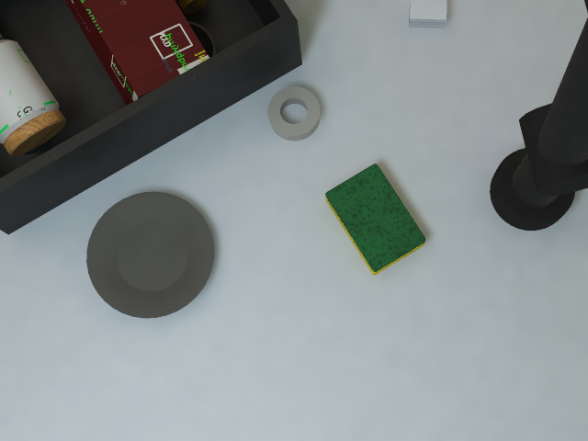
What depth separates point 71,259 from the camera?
3.510ft

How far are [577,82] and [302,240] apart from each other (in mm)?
444

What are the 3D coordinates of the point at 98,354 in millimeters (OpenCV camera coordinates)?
(-220, 151, 1043)

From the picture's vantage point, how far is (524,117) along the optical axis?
2.933 feet

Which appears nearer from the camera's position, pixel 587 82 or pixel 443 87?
pixel 587 82

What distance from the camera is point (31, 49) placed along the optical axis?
3.705 feet

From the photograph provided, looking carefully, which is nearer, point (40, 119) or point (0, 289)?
point (40, 119)

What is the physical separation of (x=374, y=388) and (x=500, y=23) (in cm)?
45.8

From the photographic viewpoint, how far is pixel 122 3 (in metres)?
1.013

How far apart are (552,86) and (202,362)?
51.7 cm

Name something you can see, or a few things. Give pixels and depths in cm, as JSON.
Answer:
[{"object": "jar", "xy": [25, 103], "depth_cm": 97.8}]

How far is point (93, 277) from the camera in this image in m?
1.046

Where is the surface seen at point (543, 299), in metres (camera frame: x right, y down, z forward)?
(0.278, 0.089, 1.031)

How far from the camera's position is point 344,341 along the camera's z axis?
1.032 m

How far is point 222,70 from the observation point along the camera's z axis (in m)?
1.001

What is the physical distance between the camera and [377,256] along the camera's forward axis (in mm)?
1024

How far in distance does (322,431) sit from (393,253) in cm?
21.0
